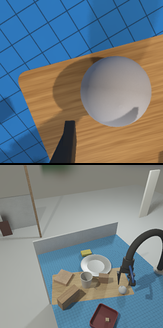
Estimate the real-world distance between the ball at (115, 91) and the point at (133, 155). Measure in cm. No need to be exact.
12 centimetres

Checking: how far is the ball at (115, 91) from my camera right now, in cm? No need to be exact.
14 centimetres

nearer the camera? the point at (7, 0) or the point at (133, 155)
The point at (7, 0)

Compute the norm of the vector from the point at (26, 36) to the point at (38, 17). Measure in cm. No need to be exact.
2 centimetres

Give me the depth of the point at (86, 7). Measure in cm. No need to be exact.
18 centimetres

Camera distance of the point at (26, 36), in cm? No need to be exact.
19 centimetres

